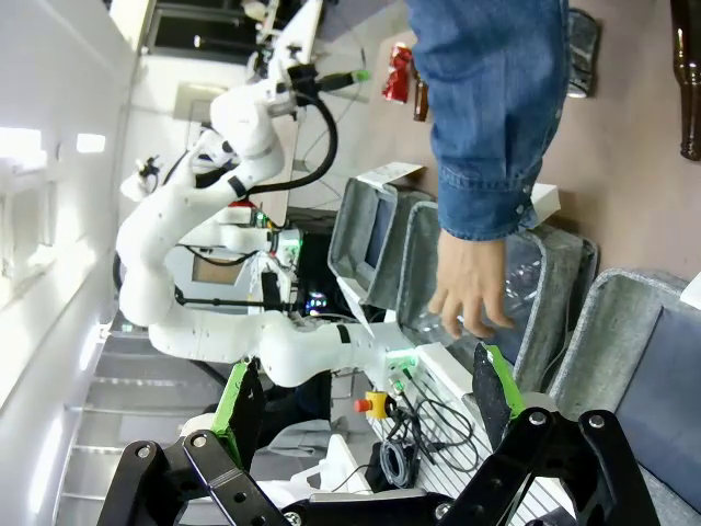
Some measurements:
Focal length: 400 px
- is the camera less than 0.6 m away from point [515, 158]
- Yes.
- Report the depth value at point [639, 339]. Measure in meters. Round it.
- 0.33 m.
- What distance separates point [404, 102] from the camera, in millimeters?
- 839 mm.
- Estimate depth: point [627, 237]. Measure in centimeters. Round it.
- 37 cm.
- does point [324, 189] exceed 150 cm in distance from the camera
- Yes.
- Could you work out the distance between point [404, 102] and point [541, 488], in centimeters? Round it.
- 83 cm.
